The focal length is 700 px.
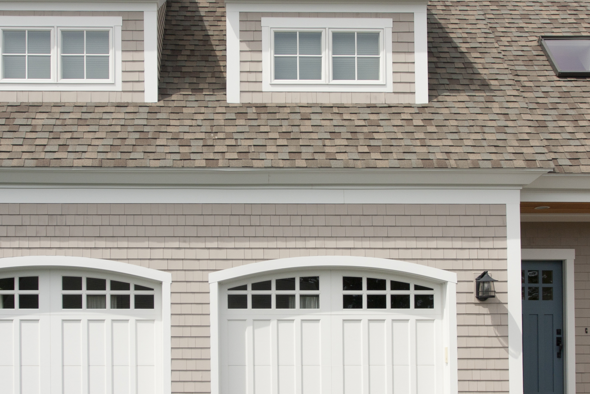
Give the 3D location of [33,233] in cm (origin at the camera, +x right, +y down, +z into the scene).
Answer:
(-285, 40, 768)

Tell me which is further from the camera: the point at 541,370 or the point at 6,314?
the point at 541,370

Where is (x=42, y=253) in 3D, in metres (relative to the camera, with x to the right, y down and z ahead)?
(-2.76, 0.62, 7.66)

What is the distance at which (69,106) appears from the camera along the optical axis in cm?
842

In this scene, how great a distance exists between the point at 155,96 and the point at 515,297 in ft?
15.7

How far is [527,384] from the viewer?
30.1ft

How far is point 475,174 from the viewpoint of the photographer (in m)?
7.81

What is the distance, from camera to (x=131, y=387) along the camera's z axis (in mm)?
7583

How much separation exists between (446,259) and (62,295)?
429 centimetres

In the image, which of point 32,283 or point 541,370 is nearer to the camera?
point 32,283

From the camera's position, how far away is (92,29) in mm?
8720

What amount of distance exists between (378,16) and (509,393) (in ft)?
15.6

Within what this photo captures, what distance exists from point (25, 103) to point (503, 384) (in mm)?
6397

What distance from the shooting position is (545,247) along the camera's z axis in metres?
9.34

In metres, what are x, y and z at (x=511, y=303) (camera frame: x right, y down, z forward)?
(2.42, 1.18, 7.75)

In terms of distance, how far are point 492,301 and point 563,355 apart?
2.21m

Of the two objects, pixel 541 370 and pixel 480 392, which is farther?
pixel 541 370

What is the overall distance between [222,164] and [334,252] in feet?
5.12

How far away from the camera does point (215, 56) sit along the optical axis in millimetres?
9212

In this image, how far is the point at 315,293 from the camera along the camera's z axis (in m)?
7.87

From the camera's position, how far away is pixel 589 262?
9.35 m
